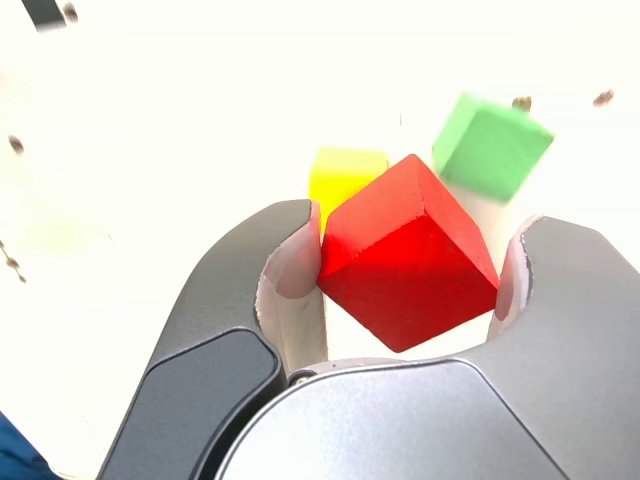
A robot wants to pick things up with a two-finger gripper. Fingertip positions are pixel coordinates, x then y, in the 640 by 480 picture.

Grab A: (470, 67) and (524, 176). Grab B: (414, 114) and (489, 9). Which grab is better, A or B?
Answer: A

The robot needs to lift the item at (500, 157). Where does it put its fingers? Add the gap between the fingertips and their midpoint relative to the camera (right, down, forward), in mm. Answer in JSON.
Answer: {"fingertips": [[464, 196], [505, 70]], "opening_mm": 71, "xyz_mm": [91, -55, 213]}

